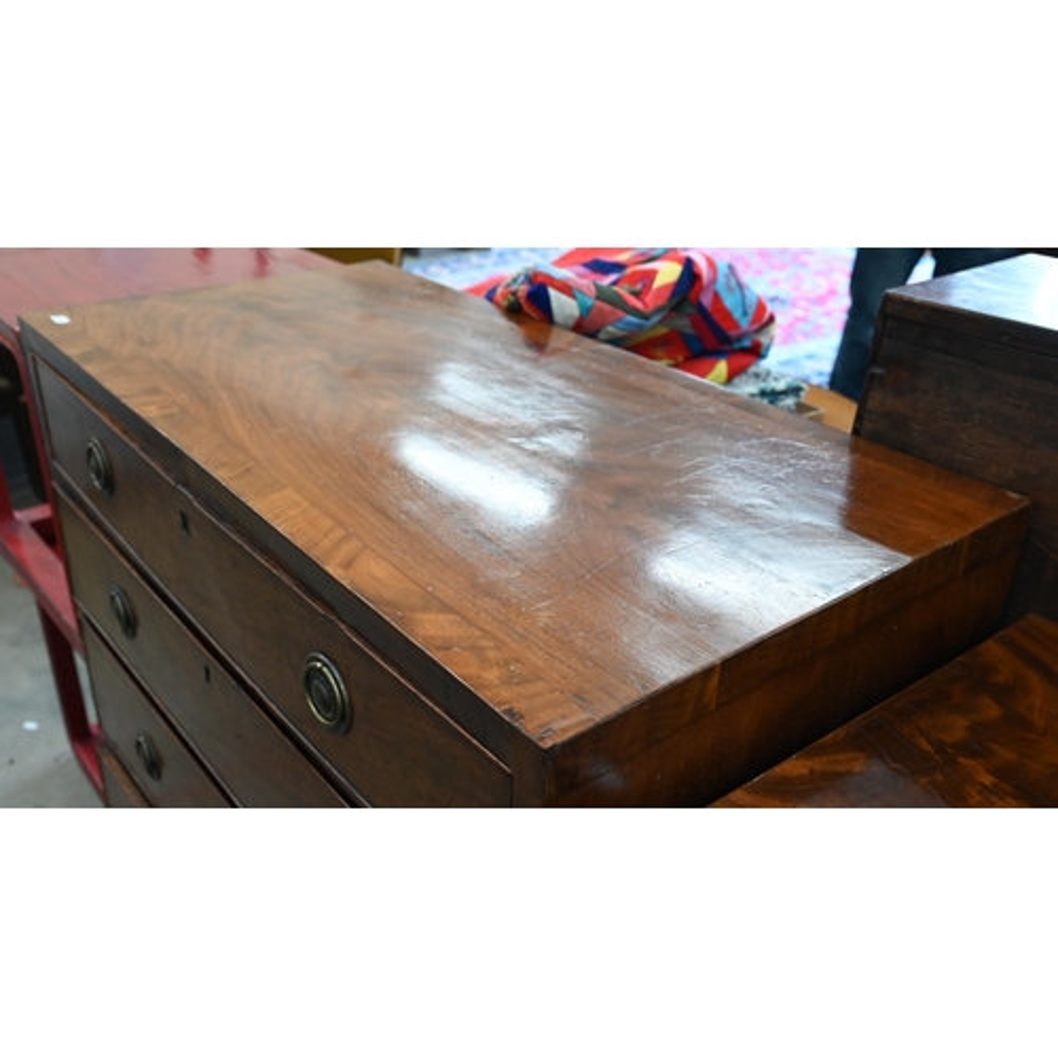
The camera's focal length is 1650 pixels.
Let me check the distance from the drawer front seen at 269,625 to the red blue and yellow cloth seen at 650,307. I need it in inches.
31.7 inches
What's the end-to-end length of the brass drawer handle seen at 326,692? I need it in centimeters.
7.6 centimeters
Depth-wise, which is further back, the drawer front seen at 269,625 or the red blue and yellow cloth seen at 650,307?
the red blue and yellow cloth
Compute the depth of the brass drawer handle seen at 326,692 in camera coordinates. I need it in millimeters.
1473 millimeters
